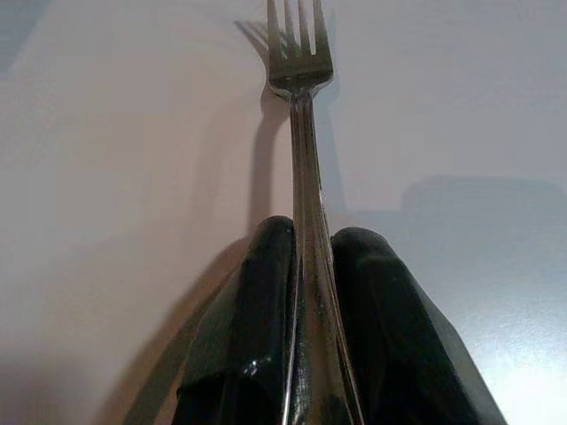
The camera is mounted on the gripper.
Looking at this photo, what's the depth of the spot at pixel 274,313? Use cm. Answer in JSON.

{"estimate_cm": 6.5}

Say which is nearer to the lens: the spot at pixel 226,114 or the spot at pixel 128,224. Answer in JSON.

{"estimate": "spot at pixel 128,224"}

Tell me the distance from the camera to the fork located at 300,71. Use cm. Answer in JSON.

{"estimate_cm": 13.9}

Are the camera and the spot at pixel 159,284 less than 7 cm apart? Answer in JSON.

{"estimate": false}

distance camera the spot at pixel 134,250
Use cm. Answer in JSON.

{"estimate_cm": 11.5}

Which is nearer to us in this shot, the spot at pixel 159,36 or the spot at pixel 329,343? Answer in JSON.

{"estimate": "spot at pixel 329,343"}

